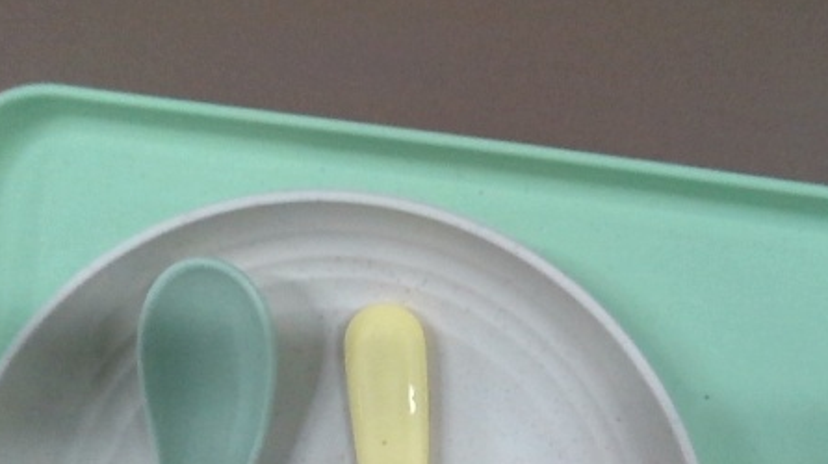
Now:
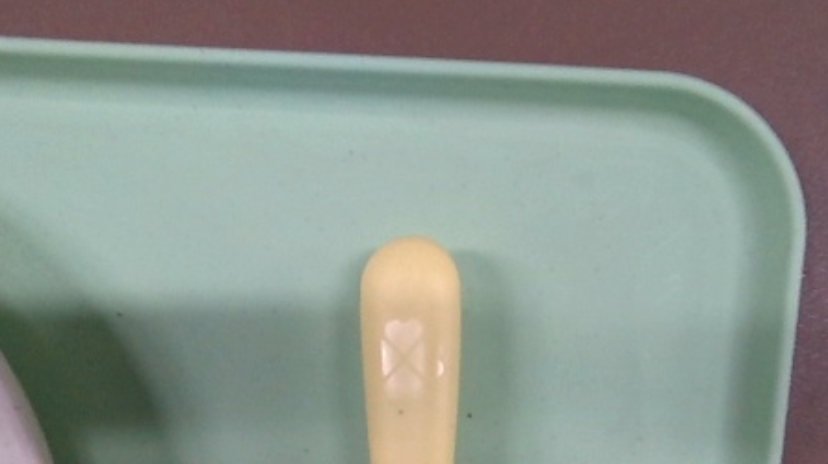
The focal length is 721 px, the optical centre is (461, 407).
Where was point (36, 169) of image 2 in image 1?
[659, 267]
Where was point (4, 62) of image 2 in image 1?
[665, 181]
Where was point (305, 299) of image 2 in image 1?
out of view
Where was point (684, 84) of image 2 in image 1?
out of view
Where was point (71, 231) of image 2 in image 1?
[682, 321]
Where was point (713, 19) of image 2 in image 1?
out of view
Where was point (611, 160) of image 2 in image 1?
out of view
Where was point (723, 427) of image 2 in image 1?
out of view
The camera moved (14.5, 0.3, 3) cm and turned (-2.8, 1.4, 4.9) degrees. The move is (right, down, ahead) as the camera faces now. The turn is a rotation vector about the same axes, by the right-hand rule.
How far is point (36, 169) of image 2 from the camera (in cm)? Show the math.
In image 1: (659, 267)
Lens distortion: small
With the camera's turn undone = (659, 267) rotated by (2.8, -1.4, -4.9) degrees = (628, 215)
Parallax in x = 628 - 36 = 592 px
Pixels from centre = 628 - 461 = 167 px
Depth = (focal length × move right - pixels from centre × move ahead) / parallax = (721 × 14.5 - 167 × 3) / 592 = (10454.5 - 501) / 592 = 9953.5 / 592 = 16.8 cm
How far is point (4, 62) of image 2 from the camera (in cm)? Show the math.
In image 1: (665, 181)
Lens distortion: small
With the camera's turn undone = (665, 181) rotated by (2.8, -1.4, -4.9) degrees = (628, 127)
Parallax in x = 628 - 4 = 624 px
Pixels from centre = 628 - 461 = 167 px
Depth = (focal length × move right - pixels from centre × move ahead) / parallax = (721 × 14.5 - 167 × 3) / 624 = (10454.5 - 501) / 624 = 9953.5 / 624 = 16.0 cm
